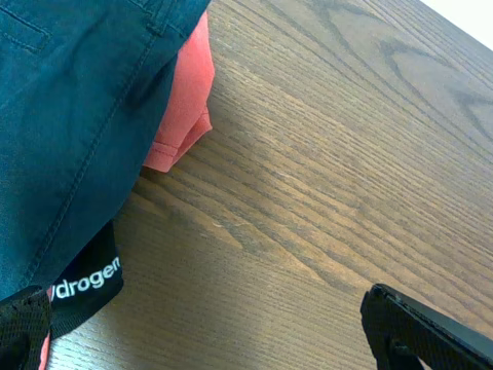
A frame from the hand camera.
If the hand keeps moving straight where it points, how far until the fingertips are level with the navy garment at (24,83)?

Roughly 112 millimetres ahead of the tips.

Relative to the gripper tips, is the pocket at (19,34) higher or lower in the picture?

In the picture, the pocket at (19,34) appears higher than the gripper tips.

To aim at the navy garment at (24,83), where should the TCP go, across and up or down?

98 millimetres to the left and 43 millimetres up in the tool frame.

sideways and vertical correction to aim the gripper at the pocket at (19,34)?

Adjust 105 millimetres to the left and 67 millimetres up.

